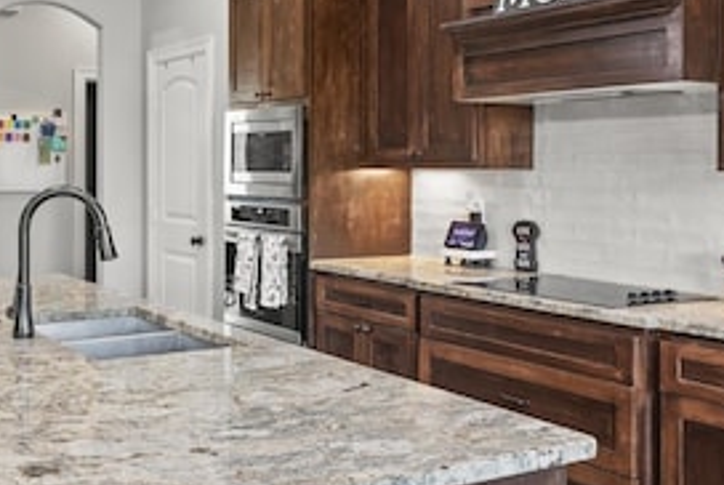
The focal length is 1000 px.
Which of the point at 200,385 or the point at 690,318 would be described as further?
the point at 690,318

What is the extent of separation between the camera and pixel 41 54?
7.92 metres

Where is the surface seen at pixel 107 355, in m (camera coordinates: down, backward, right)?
(0.31, -2.75, -0.71)

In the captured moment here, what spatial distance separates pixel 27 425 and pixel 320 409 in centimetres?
54

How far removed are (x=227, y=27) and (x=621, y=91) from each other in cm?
255

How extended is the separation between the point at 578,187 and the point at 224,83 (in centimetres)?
223

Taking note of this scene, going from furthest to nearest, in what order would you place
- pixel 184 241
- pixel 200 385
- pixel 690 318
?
pixel 184 241 > pixel 690 318 > pixel 200 385

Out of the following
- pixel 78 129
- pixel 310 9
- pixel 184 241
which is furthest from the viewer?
pixel 78 129

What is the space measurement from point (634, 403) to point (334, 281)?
165 centimetres

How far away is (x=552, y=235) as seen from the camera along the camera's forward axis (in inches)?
172

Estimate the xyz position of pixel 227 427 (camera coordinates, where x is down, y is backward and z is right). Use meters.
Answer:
(0.32, -1.76, -0.24)

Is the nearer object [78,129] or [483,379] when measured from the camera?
[483,379]

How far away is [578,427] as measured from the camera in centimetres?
342

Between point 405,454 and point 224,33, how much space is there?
4.28 m

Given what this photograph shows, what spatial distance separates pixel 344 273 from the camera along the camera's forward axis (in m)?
4.45

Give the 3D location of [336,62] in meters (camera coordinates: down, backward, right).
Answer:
(-0.85, -4.71, -0.12)

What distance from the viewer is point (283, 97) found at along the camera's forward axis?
4.79 metres

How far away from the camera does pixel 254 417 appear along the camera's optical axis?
1832 mm

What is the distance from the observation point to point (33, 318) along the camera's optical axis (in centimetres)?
273

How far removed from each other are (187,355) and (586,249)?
2262 mm

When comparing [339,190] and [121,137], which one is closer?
[339,190]

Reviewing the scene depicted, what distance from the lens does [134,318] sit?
118 inches

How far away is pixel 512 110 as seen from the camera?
172 inches
